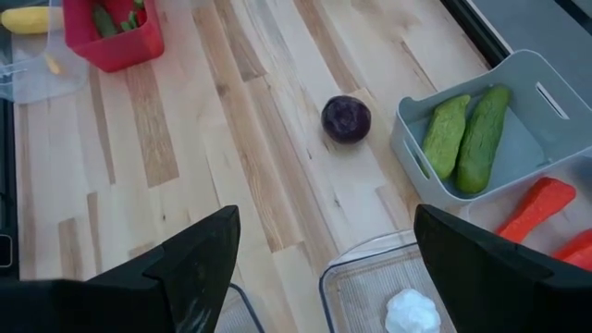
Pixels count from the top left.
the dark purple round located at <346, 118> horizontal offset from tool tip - Right by 5 cm.
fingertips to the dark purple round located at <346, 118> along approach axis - 28 cm.
